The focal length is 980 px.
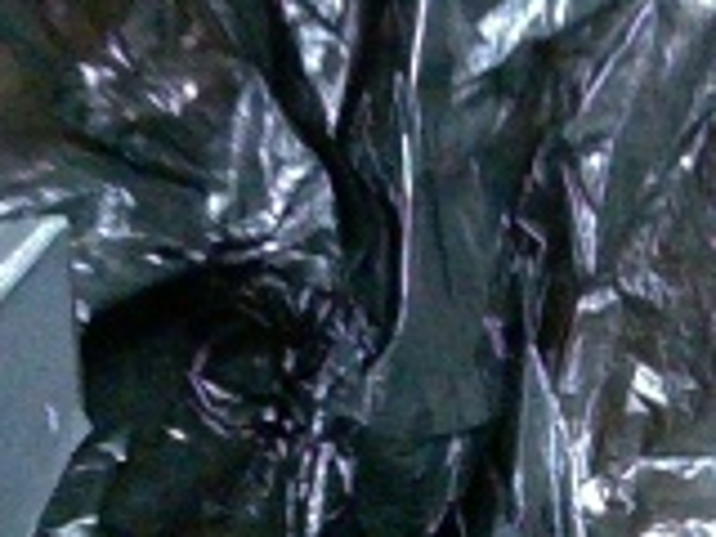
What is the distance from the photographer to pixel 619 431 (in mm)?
184

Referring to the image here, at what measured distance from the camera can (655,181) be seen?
0.170 m

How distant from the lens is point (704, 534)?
17.7cm

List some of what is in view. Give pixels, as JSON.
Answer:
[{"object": "shiny black film", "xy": [409, 225]}]

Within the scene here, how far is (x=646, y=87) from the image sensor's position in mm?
162
